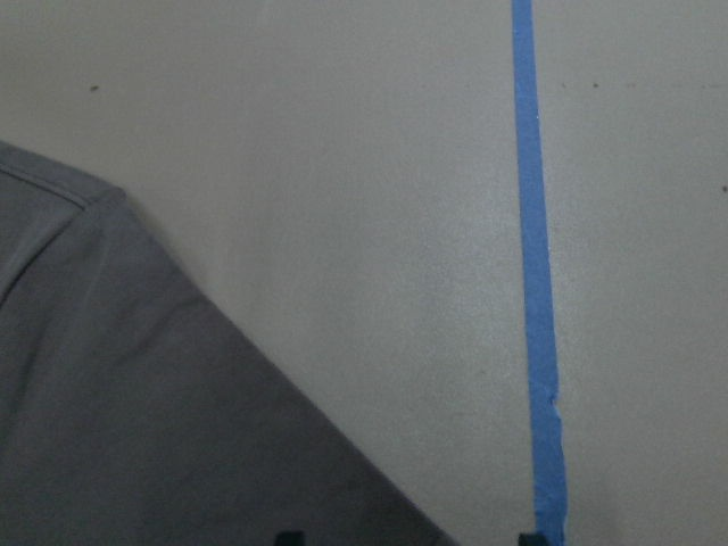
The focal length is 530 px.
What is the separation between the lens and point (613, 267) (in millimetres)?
200

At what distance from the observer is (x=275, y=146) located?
0.242m

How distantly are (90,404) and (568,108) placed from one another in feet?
0.762

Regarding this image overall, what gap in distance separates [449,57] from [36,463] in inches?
9.66

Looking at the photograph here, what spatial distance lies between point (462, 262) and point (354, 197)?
0.055m

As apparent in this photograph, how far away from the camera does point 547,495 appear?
164 millimetres

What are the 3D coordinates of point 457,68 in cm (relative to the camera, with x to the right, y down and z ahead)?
(4.5, -9.9, 25.7)

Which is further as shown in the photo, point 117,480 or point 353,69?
point 353,69

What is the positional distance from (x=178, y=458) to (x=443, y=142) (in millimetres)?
166

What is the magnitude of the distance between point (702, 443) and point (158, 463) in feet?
0.585

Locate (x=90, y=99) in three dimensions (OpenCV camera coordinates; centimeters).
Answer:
(-14.0, -8.7, 26.7)

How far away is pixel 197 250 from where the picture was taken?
0.717 feet

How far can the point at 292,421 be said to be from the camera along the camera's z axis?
0.594 feet

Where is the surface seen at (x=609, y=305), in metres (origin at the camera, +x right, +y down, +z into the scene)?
(0.089, 0.012, 0.192)

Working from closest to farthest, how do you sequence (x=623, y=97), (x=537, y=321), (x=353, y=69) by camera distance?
(x=537, y=321) → (x=623, y=97) → (x=353, y=69)

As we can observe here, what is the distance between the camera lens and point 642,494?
162mm

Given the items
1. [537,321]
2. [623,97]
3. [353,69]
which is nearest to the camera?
[537,321]

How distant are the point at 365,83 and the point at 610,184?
12.2cm

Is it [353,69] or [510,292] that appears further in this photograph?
[353,69]

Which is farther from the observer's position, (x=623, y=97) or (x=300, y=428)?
(x=623, y=97)

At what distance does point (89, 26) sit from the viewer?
0.969 feet

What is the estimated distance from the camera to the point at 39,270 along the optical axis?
0.711 feet

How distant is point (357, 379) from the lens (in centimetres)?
18.7
